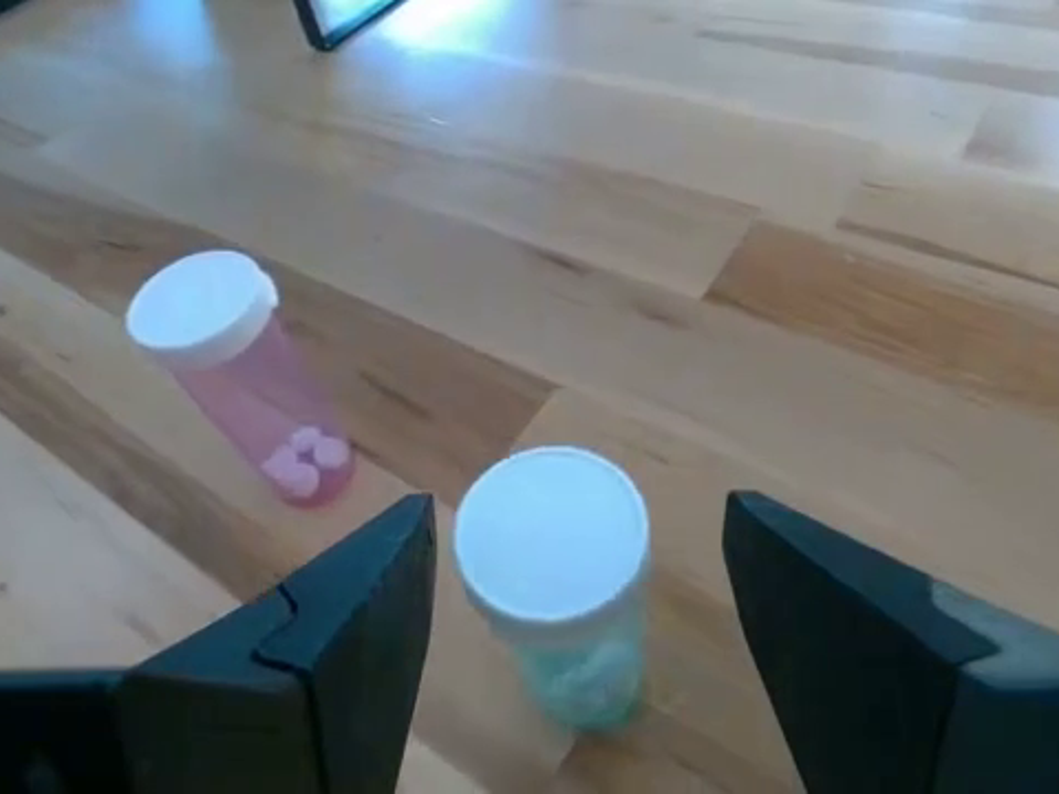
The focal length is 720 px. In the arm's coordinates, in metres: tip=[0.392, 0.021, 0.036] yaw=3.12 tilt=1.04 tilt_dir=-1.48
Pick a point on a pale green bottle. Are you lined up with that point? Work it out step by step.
Pale green bottle: pixel (565, 594)
Spot straight below the gripper: (592, 520)
Gap right in the image ≈ -0.003 m
Gap up in the image ≈ -0.016 m
Image right, in the arm's axes = (cos(yaw), sin(yaw)) = (cos(3.12), sin(3.12)) = (-1.000, 0.022)
Image up, in the arm's axes = (-sin(yaw), cos(yaw)) = (-0.022, -1.000)
Move = gap right * image right + gap up * image up = -0.003 * (-1.000, 0.022) + (-0.016) * (-0.022, -1.000) = (0.003, 0.016) m
Goal = tip + move = (0.392, 0.021) + (0.003, 0.016) = (0.395, 0.037) m
Length of the move = sqrt(0.003^2 + 0.016^2) = 0.016 m
Lined up (within 0.02 m)? 0.016 < 0.02, so yes
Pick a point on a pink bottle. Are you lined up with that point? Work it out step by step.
Pink bottle: pixel (248, 382)
Spot straight below the gripper: (592, 520)
Gap right in the image ≈ -0.066 m
Gap up in the image ≈ 0.037 m
Image right, in the arm's axes = (cos(yaw), sin(yaw)) = (cos(3.12), sin(3.12)) = (-1.000, 0.022)
Image up, in the arm's axes = (-sin(yaw), cos(yaw)) = (-0.022, -1.000)
Move = gap right * image right + gap up * image up = -0.066 * (-1.000, 0.022) + 0.037 * (-0.022, -1.000) = (0.065, -0.038) m
Goal = tip + move = (0.392, 0.021) + (0.065, -0.038) = (0.457, -0.017) m
Length of the move = sqrt(0.065^2 + (-0.038)^2) = 0.075 m
Lined up (within 0.02 m)? 0.075 >= 0.02, so no
